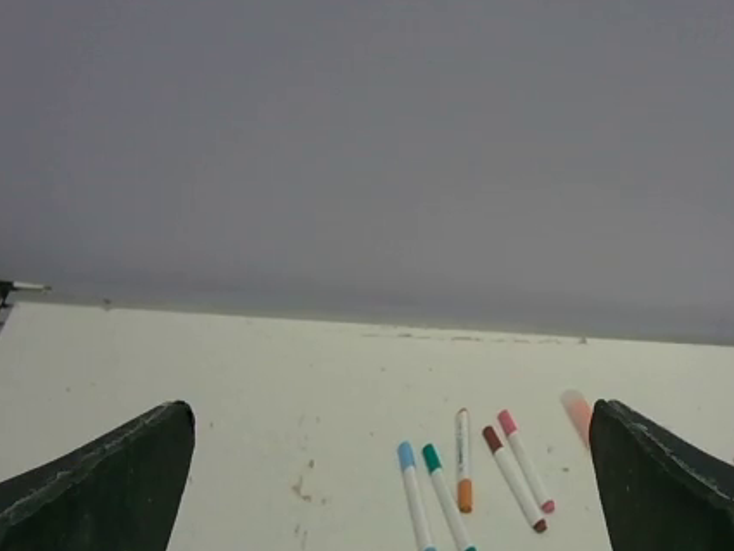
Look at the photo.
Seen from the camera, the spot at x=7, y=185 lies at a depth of 71.1 cm.
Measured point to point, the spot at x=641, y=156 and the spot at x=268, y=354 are 46.7 cm apart.
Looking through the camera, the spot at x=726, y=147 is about 72.9 cm away.
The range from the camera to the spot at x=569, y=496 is 63.2 cm.
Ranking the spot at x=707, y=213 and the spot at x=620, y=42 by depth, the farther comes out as the spot at x=707, y=213.
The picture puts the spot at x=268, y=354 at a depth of 73.6 cm.
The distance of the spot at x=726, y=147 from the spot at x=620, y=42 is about 19.4 cm.
